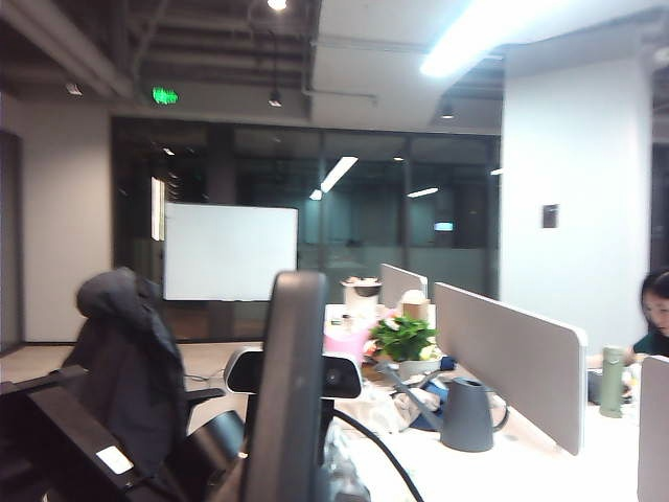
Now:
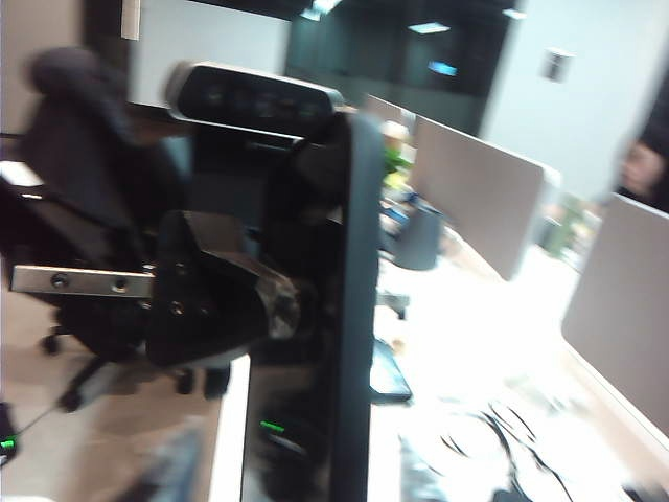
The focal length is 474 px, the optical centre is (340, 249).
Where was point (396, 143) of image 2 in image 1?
[422, 309]
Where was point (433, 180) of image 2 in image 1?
[465, 345]
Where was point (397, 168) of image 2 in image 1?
[428, 340]
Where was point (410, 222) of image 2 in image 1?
[450, 395]
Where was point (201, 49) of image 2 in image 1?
[221, 244]
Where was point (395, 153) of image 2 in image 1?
[422, 322]
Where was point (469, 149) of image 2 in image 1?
[496, 315]
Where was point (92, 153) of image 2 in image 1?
[135, 368]
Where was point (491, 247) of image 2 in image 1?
[543, 414]
